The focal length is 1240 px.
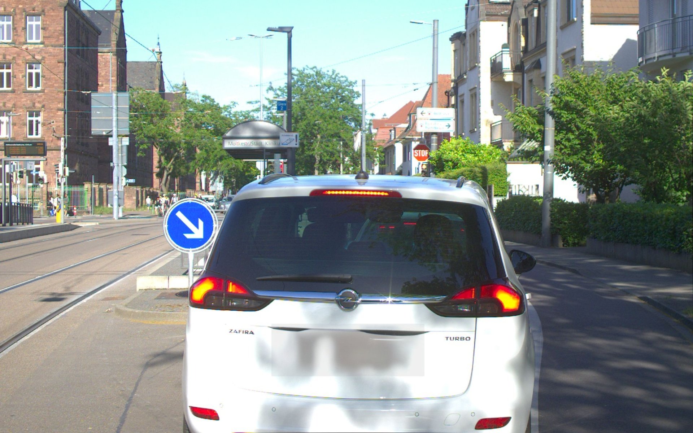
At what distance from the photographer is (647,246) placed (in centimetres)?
2698

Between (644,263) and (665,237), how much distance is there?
1.24 meters

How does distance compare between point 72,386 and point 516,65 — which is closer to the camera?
point 72,386

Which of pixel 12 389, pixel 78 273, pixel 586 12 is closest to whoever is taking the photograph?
pixel 12 389

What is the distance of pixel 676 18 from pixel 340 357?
34760 millimetres

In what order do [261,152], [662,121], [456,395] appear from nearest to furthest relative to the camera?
[456,395]
[662,121]
[261,152]

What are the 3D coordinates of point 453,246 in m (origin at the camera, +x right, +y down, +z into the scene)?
(0.52, 0.16, 5.90)

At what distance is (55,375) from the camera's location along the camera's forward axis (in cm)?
1054

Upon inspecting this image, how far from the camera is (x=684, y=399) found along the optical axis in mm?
9819

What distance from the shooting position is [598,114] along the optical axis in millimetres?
30131

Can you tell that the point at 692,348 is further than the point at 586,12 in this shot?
No

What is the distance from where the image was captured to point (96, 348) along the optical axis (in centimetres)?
1224

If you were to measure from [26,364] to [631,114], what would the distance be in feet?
72.7

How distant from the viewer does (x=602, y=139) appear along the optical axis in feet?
112

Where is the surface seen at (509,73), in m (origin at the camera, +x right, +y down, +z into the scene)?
(8.66, -7.22, 64.63)

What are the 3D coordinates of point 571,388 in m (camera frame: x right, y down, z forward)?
(1.89, 1.45, 10.28)

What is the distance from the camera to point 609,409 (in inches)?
365

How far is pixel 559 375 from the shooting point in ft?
36.1

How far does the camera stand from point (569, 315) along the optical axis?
16326 mm

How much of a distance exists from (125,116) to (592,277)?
163 feet

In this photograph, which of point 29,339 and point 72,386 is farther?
point 29,339

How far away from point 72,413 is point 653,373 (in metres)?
5.35

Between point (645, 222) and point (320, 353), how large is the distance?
22.1m
